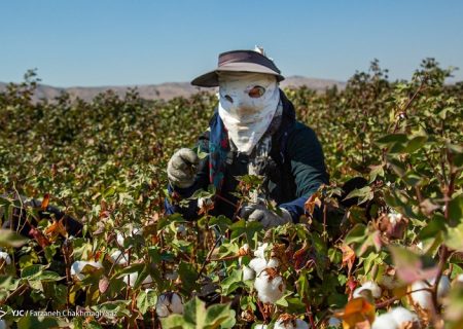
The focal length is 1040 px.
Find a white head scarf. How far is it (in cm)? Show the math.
Location: (247, 107)
Endpoints: (246, 153), (248, 73)
Apparent size = sqrt((248 - 246)^2 + (153 - 73)^2) = 80 px
Physical size: about 28.3 cm
Depth = focal length * physical size / apparent size = 1040 * 28.3 / 80 = 367.9 cm
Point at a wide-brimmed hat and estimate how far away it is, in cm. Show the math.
Location: (239, 66)
Endpoints: (191, 81), (272, 61)
Apparent size = sqrt((272 - 191)^2 + (81 - 61)^2) = 83 px
Physical size: about 29.3 cm
Depth = focal length * physical size / apparent size = 1040 * 29.3 / 83 = 367.1 cm
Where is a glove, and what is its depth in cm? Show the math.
Location: (265, 216)
Endpoints: (241, 211), (291, 220)
Apparent size = sqrt((291 - 241)^2 + (220 - 211)^2) = 51 px
Physical size: about 14.5 cm
Depth = focal length * physical size / apparent size = 1040 * 14.5 / 51 = 295.7 cm
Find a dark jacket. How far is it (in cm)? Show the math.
Location: (279, 172)
Endpoints: (166, 200), (322, 153)
Apparent size = sqrt((322 - 166)^2 + (200 - 153)^2) = 163 px
Physical size: about 57.0 cm
Depth = focal length * physical size / apparent size = 1040 * 57.0 / 163 = 363.7 cm
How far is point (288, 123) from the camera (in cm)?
367.4
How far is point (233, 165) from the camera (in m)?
3.654
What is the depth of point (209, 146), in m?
3.686
